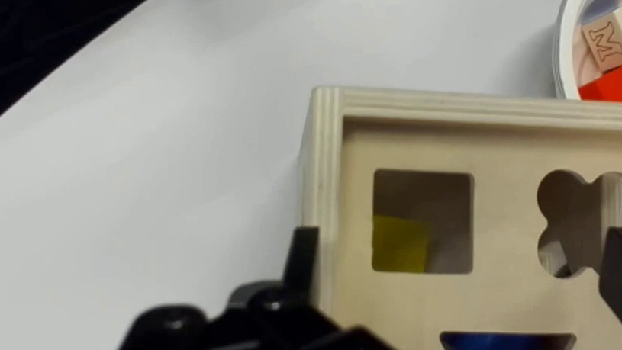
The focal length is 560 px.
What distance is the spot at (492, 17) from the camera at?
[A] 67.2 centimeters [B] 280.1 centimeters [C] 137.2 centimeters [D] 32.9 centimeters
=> [D] 32.9 centimeters
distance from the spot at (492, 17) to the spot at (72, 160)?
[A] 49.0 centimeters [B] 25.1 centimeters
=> [B] 25.1 centimeters
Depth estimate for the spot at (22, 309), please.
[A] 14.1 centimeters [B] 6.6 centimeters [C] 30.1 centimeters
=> [C] 30.1 centimeters
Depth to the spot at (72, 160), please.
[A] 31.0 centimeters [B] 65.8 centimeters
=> [A] 31.0 centimeters
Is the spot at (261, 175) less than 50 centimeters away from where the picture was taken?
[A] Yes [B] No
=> [A] Yes
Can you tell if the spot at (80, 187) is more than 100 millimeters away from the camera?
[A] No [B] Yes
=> [B] Yes
